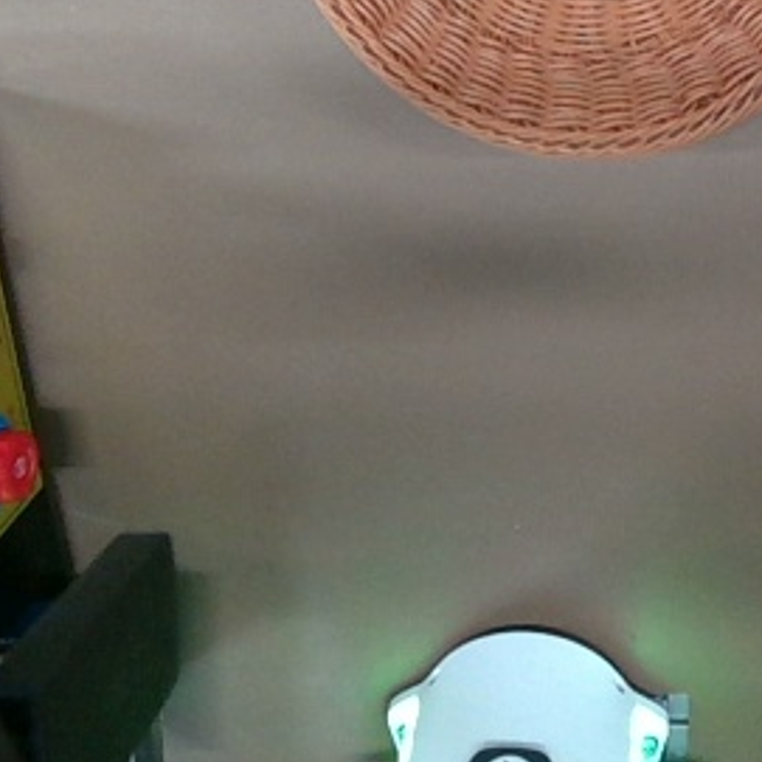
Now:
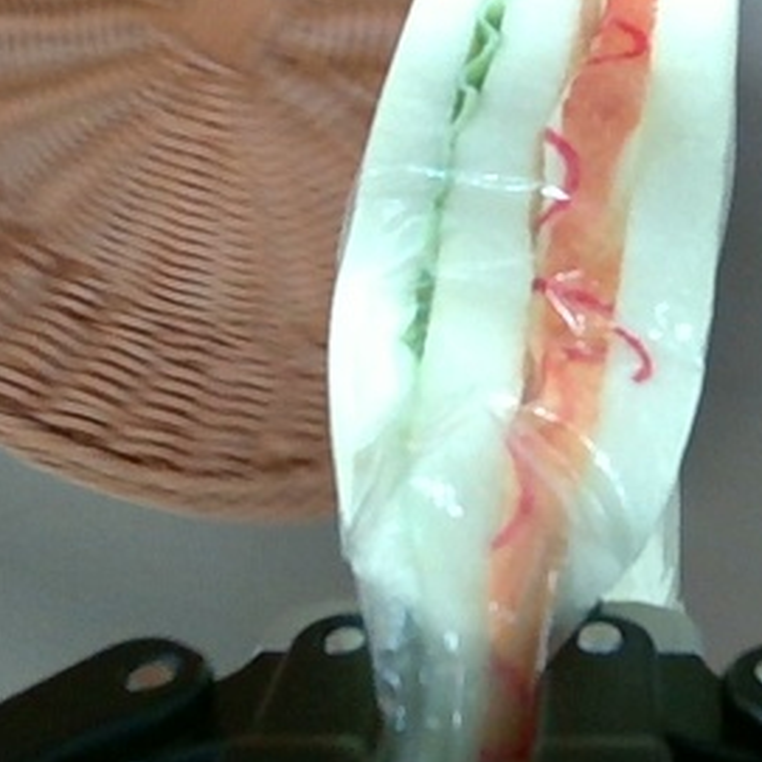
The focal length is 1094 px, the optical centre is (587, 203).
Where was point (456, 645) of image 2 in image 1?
moved
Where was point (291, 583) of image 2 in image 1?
[693, 218]
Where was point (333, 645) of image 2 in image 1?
on the gripper
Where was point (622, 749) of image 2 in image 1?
on the gripper
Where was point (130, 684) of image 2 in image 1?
on the gripper
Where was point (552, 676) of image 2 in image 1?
on the gripper
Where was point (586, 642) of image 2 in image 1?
on the gripper
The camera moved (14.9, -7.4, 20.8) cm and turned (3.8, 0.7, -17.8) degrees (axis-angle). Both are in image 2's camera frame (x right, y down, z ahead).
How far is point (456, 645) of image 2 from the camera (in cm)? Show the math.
In image 1: it moved, so can't triangulate
Depth ≈ 11.8 cm
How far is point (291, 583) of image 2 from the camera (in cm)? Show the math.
In image 1: (693, 218)
Lens distortion: small
With the camera's turn undone = (693, 218) rotated by (-3.8, -0.7, 17.8) degrees = (659, 319)
Shift in x = 659 - 291 = 368 px
Pixels from centre = 659 - 587 = 72 px
Depth = (focal length * move right - pixels from centre * move ahead) / shift = (1094 * 14.9 - 72 * 20.8) / 368 = (16300.6 - 1497.6) / 368 = 14803 / 368 = 40.2 cm
